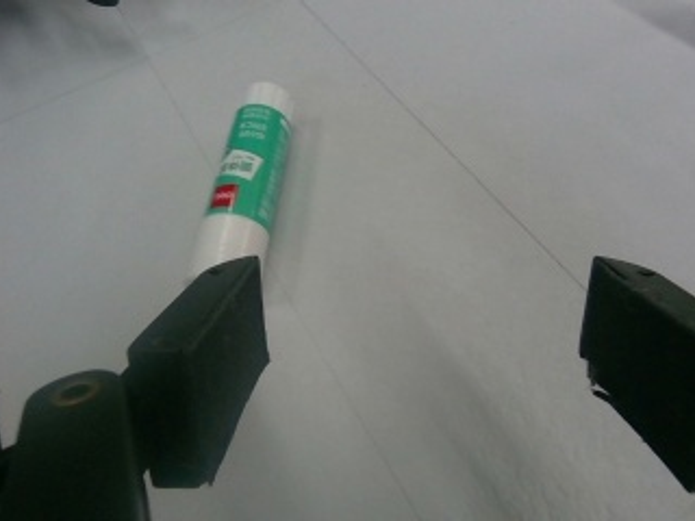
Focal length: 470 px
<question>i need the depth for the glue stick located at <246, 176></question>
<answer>17.8 cm from the camera.</answer>
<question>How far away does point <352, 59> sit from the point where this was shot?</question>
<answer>It's roughly 24.4 cm from the lens.</answer>
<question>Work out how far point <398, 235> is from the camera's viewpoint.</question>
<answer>Close to 18.9 cm.</answer>
